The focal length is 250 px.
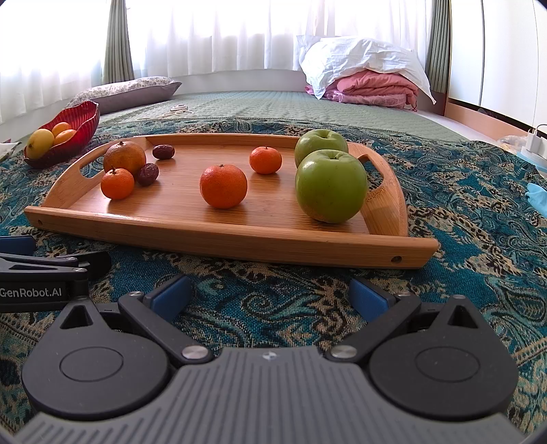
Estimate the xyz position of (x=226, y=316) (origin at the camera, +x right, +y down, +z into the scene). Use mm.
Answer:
(-24, 54, 132)

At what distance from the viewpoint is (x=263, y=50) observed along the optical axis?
1.380m

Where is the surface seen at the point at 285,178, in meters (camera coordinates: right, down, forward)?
(0.016, -0.041, 0.272)

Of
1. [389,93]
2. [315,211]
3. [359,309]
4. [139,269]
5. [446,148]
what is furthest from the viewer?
[389,93]

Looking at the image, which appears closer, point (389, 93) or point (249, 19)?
point (389, 93)

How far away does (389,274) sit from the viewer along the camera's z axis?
0.160 meters

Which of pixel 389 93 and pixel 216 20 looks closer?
pixel 389 93

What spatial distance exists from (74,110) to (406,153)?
775 mm

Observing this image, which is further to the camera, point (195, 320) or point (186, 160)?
point (186, 160)

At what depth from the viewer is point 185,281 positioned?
0.427ft

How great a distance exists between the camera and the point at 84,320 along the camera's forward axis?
0.213 feet

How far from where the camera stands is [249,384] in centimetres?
4.3

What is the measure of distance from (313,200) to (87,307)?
157 mm

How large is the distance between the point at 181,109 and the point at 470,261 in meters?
0.886

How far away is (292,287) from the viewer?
5.99 inches

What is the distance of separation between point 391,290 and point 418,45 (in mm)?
1887

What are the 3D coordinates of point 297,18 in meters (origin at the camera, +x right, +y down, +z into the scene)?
(0.174, -1.256, 1.244)

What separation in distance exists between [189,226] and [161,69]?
1.794m

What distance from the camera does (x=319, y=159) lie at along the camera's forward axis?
183mm

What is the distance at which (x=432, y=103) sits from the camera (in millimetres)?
1291

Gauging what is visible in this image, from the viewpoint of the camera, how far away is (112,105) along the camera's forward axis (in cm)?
107.8

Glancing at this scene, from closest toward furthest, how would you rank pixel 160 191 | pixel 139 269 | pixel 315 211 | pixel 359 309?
1. pixel 359 309
2. pixel 139 269
3. pixel 315 211
4. pixel 160 191

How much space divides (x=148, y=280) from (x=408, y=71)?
148.0cm
